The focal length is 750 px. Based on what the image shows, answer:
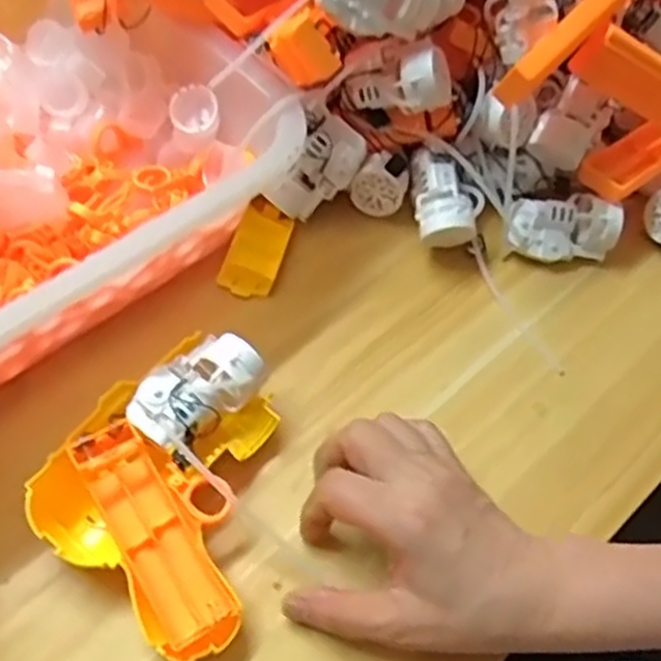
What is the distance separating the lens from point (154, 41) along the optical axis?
0.489 meters

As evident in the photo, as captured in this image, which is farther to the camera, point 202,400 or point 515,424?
point 515,424

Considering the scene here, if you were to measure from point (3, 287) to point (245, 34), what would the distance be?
19.9 cm

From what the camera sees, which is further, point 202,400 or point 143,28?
point 143,28

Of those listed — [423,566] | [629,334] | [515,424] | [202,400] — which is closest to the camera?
[423,566]

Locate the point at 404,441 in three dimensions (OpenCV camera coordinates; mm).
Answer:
(37, 55, 367)

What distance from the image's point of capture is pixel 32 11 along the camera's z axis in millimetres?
559

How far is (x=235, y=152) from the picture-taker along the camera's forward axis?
45.6 cm

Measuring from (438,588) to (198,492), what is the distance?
12.4cm

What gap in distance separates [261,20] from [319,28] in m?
0.059

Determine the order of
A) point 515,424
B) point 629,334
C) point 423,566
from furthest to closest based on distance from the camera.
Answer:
point 629,334 > point 515,424 > point 423,566

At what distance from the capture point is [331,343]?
0.455 m

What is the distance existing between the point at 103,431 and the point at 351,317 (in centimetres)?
17.0

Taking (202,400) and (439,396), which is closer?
(202,400)

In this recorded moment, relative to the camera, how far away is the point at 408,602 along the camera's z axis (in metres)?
0.330

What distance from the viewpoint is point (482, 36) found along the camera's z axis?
0.465 m

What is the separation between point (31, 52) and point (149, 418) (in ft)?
0.944

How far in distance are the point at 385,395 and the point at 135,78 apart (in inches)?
10.44

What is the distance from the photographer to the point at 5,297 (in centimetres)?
40.8

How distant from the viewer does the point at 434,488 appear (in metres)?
0.342

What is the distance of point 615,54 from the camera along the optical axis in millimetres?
434

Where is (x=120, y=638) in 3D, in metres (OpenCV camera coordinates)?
(-0.100, 0.147, 0.350)

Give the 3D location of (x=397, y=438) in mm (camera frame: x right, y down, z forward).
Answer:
(33, 54, 367)
